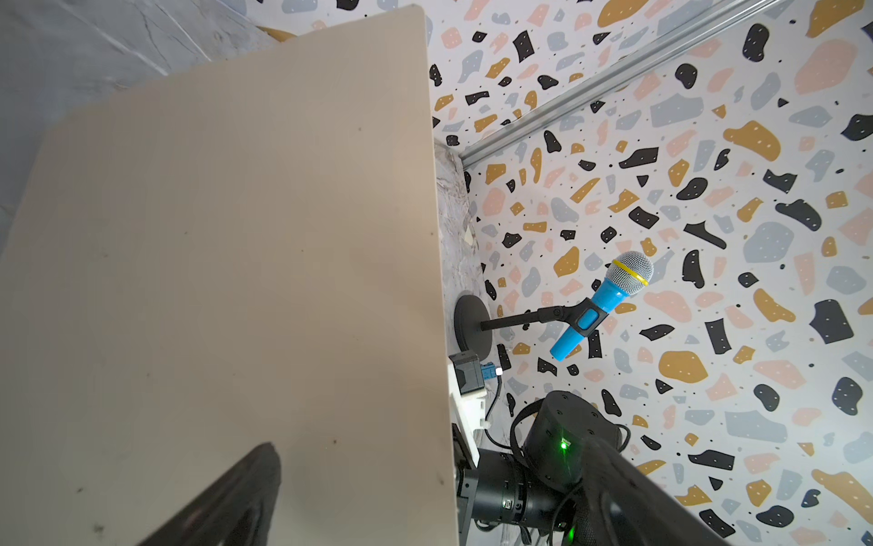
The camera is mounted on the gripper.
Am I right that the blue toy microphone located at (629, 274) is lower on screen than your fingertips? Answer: no
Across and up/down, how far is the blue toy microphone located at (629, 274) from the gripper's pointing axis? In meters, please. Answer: right by 0.26 meters; down by 0.08 meters
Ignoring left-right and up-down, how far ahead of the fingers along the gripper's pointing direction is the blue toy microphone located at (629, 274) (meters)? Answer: approximately 0.30 meters
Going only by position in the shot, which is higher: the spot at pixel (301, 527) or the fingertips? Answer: the fingertips
